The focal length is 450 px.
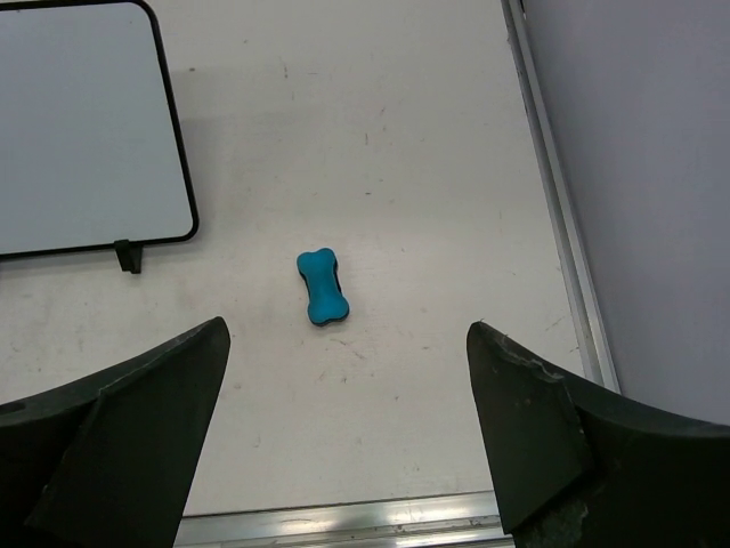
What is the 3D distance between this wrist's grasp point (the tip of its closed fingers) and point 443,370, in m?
0.293

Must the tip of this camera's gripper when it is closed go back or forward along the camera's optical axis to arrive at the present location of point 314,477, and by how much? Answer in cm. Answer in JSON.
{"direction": "forward", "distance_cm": 24.5}

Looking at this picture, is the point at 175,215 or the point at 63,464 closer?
the point at 63,464

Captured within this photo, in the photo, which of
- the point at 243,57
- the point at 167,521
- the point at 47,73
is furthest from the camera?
the point at 243,57

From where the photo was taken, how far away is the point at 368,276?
451 millimetres

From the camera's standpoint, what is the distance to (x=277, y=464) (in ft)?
1.305

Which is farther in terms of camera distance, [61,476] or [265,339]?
[265,339]

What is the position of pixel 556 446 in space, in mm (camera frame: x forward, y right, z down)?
(82, 35, 31)

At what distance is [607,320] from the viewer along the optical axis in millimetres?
446

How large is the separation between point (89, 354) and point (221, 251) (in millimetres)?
158

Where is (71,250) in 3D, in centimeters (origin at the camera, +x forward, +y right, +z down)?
(43.2, -28.7, -3.0)

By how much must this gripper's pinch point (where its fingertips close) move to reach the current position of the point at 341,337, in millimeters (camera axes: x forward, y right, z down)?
(283, -17, 38)

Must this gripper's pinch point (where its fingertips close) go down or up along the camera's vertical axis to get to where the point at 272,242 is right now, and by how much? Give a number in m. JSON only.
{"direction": "up", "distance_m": 0.056}

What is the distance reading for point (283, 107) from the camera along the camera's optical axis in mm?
512

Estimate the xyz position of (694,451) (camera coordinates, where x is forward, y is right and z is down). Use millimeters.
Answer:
(48, 36, 19)

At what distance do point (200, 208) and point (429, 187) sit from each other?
24.6 centimetres

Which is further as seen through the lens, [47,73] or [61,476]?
[47,73]

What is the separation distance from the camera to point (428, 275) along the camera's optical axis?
45.1 centimetres

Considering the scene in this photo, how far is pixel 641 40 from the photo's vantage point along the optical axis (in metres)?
0.392

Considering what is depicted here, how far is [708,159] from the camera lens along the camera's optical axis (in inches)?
13.04

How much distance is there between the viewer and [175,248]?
45.9 centimetres

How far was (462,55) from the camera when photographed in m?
0.538

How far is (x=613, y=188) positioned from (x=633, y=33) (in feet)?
0.456

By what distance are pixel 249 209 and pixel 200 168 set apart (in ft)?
0.251

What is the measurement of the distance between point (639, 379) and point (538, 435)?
1.326ft

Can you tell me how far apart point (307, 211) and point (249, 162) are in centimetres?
8.9

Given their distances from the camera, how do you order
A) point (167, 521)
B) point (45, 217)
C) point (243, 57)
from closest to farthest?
1. point (167, 521)
2. point (45, 217)
3. point (243, 57)
